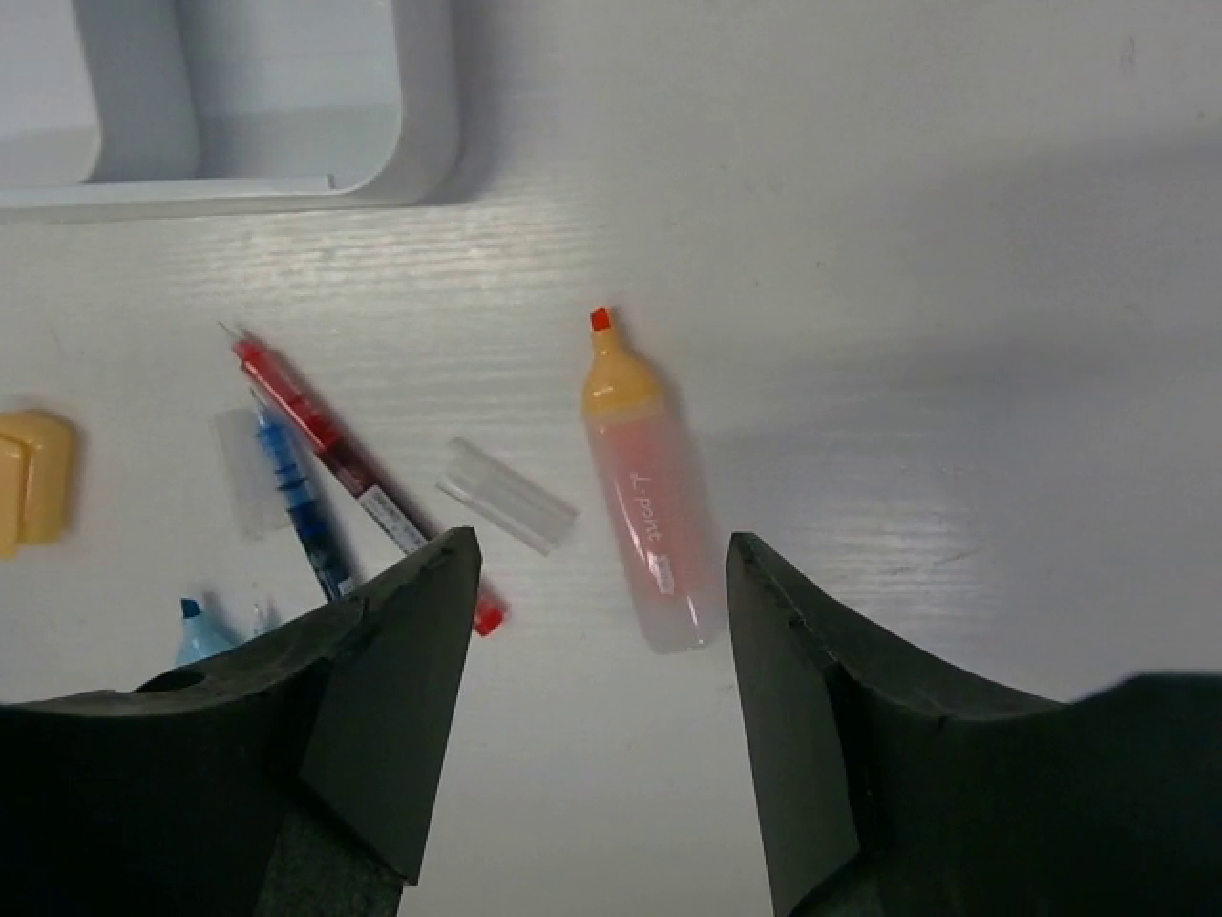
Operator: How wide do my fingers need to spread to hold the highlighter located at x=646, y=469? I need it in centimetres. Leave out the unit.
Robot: 2.8
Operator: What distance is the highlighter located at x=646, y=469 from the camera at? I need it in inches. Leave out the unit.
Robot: 8.4
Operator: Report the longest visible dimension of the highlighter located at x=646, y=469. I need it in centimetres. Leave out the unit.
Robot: 10.8
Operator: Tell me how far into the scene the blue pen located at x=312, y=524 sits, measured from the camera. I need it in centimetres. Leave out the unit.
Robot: 23.3
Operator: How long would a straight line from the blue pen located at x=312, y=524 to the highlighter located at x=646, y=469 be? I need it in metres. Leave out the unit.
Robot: 0.107
